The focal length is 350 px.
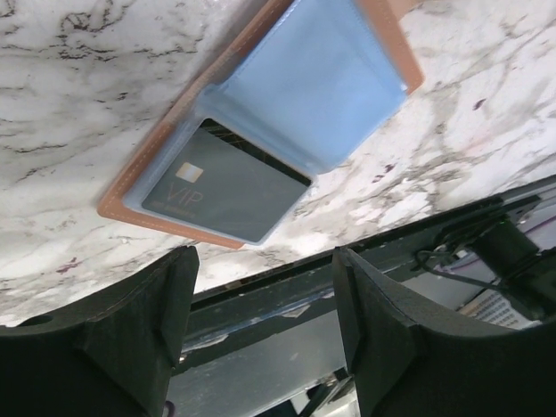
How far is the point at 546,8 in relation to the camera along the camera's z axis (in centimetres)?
21.1

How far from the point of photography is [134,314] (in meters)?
0.087

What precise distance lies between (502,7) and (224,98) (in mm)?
170

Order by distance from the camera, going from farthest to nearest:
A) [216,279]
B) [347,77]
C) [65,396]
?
[216,279] → [347,77] → [65,396]

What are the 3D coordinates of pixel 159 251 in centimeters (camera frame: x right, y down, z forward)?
(-7.4, 2.7, 21.8)

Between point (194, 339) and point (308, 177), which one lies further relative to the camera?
point (194, 339)

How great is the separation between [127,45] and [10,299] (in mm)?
158

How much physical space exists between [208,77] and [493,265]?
0.452m

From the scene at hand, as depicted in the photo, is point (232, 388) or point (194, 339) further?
point (232, 388)

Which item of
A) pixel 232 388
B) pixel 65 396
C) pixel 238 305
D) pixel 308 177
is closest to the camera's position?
pixel 65 396

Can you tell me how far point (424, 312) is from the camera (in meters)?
0.079

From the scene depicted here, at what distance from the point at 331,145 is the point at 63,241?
0.150m

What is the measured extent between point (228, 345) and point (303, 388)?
0.476 meters

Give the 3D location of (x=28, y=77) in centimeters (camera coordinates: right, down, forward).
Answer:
(-8.5, -4.5, 11.9)

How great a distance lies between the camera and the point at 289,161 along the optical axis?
0.623 feet

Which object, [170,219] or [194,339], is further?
[194,339]

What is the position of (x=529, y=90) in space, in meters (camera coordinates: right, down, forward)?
(0.200, -0.094, 0.274)

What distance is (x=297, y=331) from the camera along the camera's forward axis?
0.455m

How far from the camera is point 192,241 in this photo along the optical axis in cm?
22.5

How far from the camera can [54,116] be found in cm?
13.1

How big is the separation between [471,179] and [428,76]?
18.5 centimetres

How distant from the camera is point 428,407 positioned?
64mm

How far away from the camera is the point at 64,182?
0.502 ft
